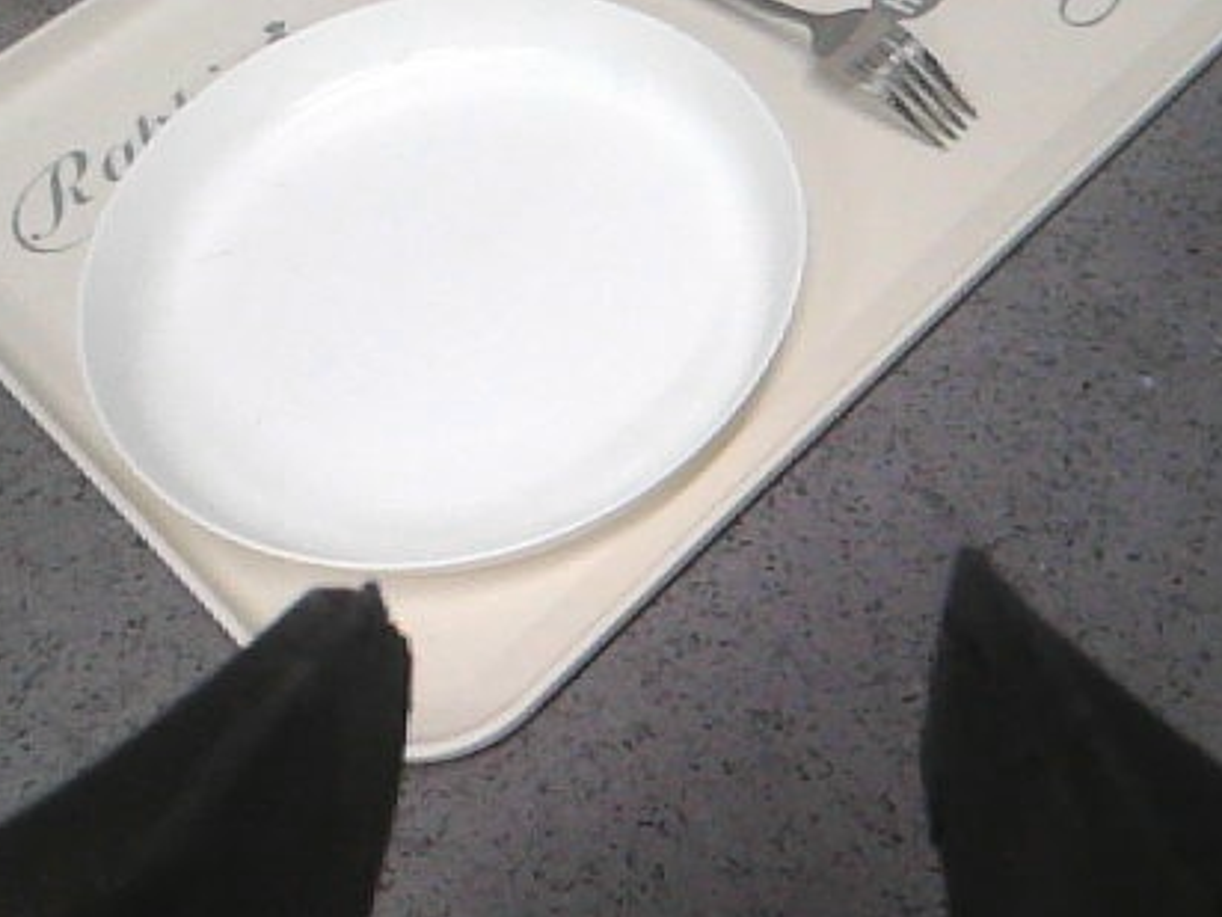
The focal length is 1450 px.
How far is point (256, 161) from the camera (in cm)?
40.6
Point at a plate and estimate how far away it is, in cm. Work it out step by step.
Pixel: (443, 277)
Endpoints: (84, 278), (799, 278)
Apparent size = 799 - 84 = 715 px
True size: about 18.0 cm
Distance = focal length * true size / apparent size = 1450 * 18.0 / 715 = 36.5 cm
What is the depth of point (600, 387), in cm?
35.5
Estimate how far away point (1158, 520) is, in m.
0.33
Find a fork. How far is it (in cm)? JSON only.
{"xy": [864, 51], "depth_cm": 39.7}
